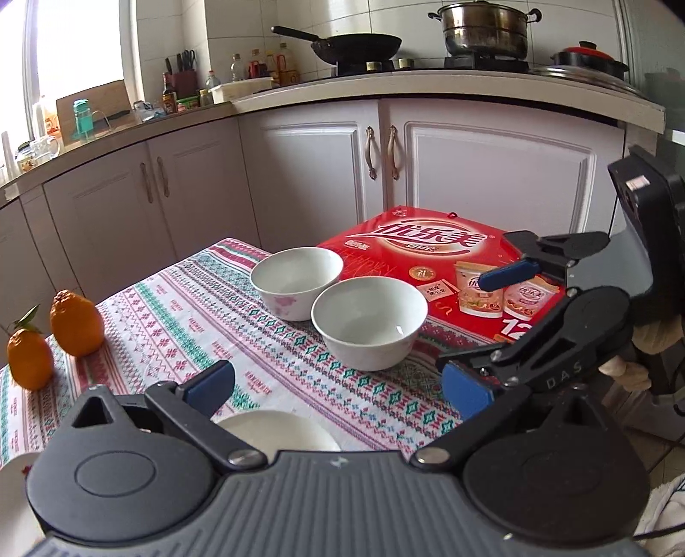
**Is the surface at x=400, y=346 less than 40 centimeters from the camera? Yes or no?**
Yes

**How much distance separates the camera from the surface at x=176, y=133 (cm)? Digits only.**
89.6

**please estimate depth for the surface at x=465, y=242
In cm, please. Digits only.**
53.7

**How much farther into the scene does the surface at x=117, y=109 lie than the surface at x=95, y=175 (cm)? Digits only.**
24.8

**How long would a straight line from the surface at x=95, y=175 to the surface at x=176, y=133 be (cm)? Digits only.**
31.6

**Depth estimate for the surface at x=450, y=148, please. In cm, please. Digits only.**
66.4

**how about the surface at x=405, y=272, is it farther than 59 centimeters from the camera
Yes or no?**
No

